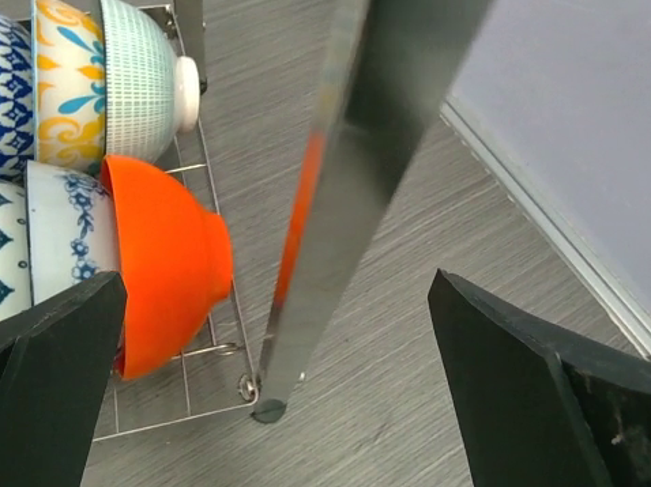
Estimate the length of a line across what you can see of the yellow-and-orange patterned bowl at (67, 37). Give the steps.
Real size ≈ 3.4 cm
Opposite edges: (34, 80), (103, 78)
Size in pixels = sqrt((103 - 34)^2 + (80 - 78)^2) = 69 px
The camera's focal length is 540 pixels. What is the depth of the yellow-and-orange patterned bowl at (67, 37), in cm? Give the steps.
Depth = focal length * real size / size in pixels = 540 * 3.4 / 69 = 26.6 cm
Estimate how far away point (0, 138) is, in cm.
27.5
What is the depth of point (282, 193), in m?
0.402
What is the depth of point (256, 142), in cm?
42.2
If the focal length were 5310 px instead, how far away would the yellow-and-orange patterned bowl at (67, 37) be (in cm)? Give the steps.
Depth = focal length * real size / size in pixels = 5310 * 3.4 / 69 = 261.7 cm
